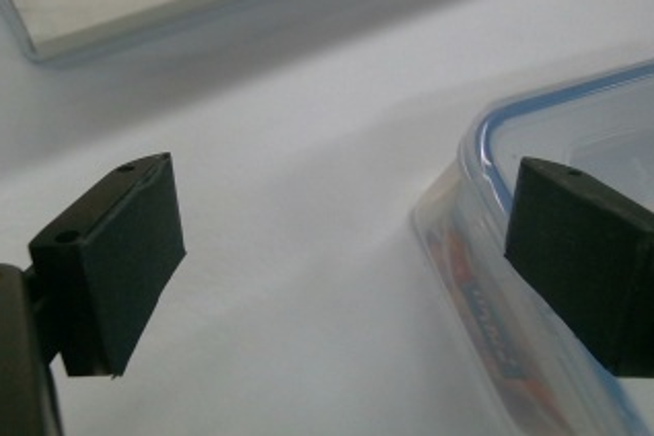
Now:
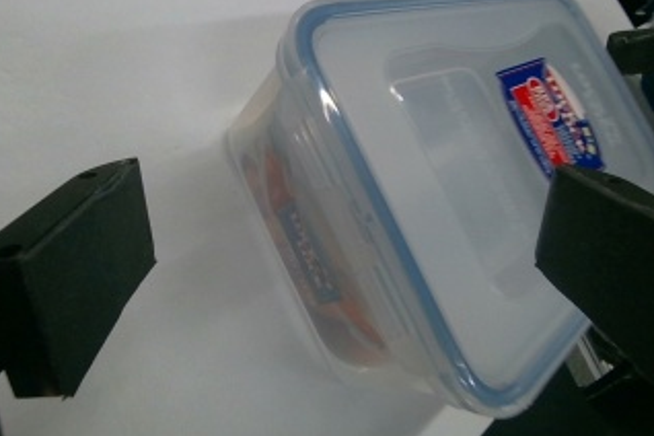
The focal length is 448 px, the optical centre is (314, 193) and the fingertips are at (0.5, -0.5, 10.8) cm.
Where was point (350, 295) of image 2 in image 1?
[535, 377]
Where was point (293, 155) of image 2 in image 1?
[474, 242]
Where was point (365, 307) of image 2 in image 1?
[550, 392]
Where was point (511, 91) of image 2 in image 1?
out of view
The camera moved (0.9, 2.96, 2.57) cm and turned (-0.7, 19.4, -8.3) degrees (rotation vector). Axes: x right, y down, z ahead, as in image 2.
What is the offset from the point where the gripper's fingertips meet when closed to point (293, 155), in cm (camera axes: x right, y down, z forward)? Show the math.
Same point in image 1: (474, 242)
Lens distortion: small
Without the rotation = (474, 242) rotated by (0.7, -19.4, 8.3) degrees = (309, 244)
Shift in y = 244 - 155 = 89 px
Pixels from centre = 244 - 193 = 51 px
Depth = (focal length · move down - pixels from centre · move ahead) / shift = (448 · 2.96 - 51 · 2.57) / 89 = (1326.08 - 131.07) / 89 = 1195.01 / 89 = 13.4 cm
Right of the camera = (x - centre x) · depth / focal length = (293 - 314) · 13.4 / 448 = -0.6 cm
Down from the camera = (y - centre y) · depth / focal length = (155 - 193) · 13.4 / 448 = -1.1 cm
Offset = (right, down, depth) - fingertips = (-0.6, -1.1, 13.4) - (0.5, -0.5, 10.8) = (-1.1, -0.6, 2.6) cm
Between the fingers? no
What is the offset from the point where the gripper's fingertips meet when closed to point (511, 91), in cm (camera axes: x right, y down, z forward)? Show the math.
Same point in image 1: out of view, so can't triangulate
Depth by eye ≈ 15.9 cm
Right of the camera = (x - centre x) · depth / focal length = (511 - 314) · 15.9 / 448 = 7.0 cm
Down from the camera = (y - centre y) · depth / focal length = (91 - 193) · 15.9 / 448 = -3.6 cm
Offset = (right, down, depth) - fingertips = (7.0, -3.6, 15.9) - (0.5, -0.5, 10.8) = (6.5, -3.1, 5.1) cm
Between the fingers? no
